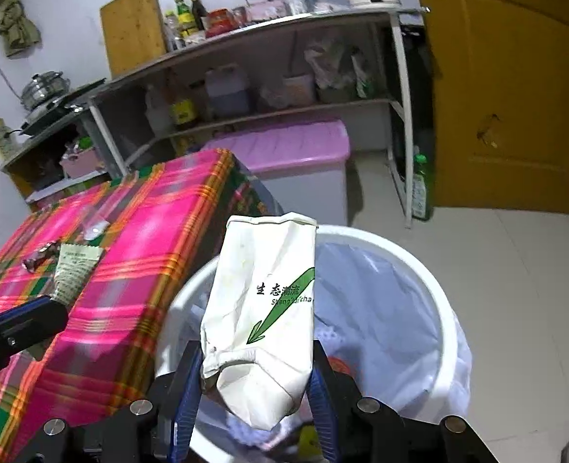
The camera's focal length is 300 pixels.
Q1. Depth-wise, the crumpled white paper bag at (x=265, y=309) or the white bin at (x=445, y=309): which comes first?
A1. crumpled white paper bag

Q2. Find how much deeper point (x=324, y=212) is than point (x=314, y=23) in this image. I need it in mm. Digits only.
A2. 268

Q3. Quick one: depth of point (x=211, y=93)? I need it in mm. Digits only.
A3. 1073

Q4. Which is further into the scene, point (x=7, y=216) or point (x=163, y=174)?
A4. point (x=7, y=216)

